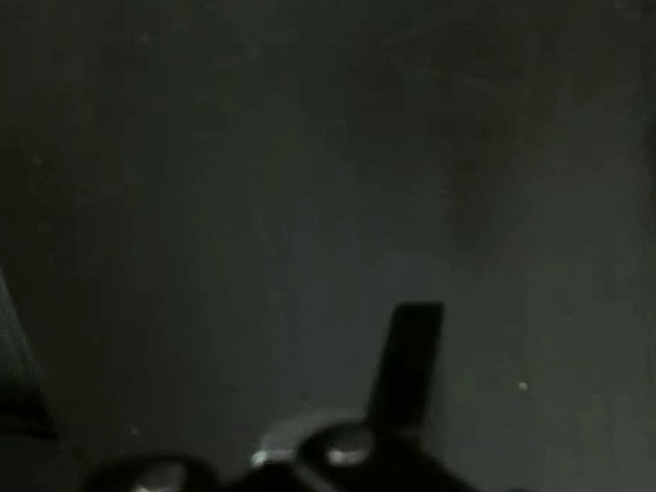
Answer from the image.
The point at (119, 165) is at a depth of 18.7cm.
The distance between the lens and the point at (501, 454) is 20.0cm.
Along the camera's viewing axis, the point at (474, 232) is 18.0cm out.
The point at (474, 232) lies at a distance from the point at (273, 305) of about 3.8cm.
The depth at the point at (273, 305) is 19.4cm.
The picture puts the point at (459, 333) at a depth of 19.0cm.
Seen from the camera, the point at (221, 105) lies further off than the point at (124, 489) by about 6.8cm.
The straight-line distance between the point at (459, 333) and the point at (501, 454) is 2.7cm.
